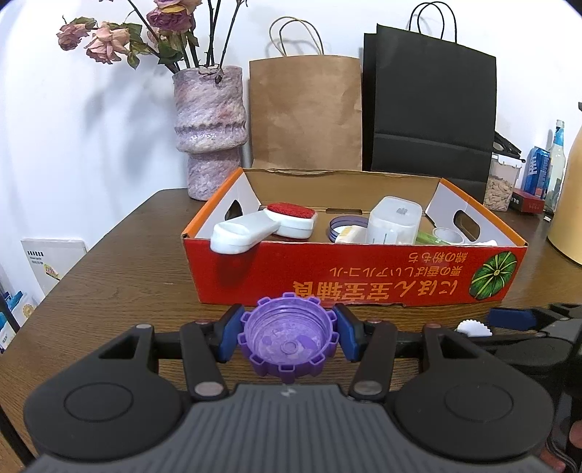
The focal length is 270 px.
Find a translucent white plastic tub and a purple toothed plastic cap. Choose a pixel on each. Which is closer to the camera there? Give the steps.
Translucent white plastic tub: pixel (394, 222), depth ≈ 20.9 cm
Purple toothed plastic cap: pixel (288, 341), depth ≈ 12.6 cm
Compare the depths: 12.6 < 20.9
Closer to the camera: purple toothed plastic cap
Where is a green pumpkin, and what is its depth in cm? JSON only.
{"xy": [493, 276], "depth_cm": 21.1}
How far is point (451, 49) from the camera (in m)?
0.323
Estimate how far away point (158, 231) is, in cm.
37.2
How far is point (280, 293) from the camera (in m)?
0.227
